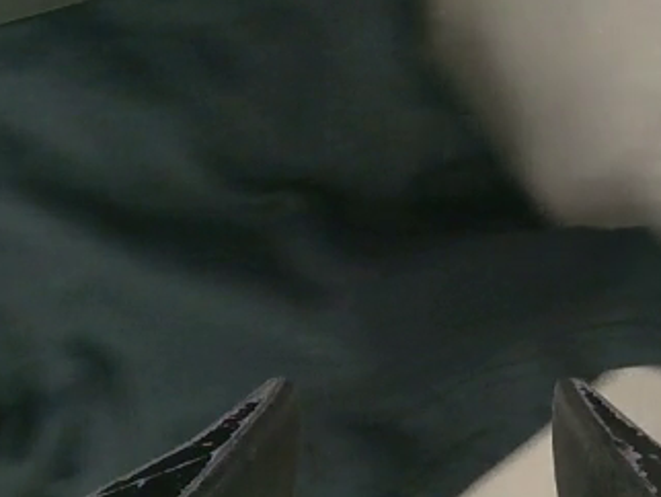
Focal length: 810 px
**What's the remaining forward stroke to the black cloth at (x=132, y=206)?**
7.2 centimeters more.

